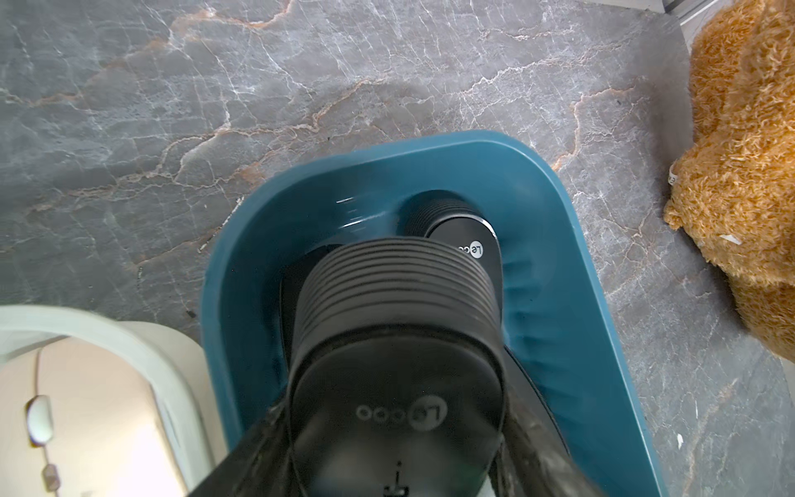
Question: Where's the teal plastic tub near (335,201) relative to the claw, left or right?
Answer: The answer is left.

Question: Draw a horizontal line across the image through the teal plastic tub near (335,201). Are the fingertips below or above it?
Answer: The fingertips appear below the teal plastic tub near (335,201) in the image.

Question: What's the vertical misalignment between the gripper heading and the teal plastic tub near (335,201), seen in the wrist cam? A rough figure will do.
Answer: Target offset 4 cm up.

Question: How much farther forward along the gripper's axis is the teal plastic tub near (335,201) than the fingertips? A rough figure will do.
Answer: I'd say 6 cm.

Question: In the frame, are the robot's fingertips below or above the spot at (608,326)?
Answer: In the frame, the robot's fingertips are below the spot at (608,326).

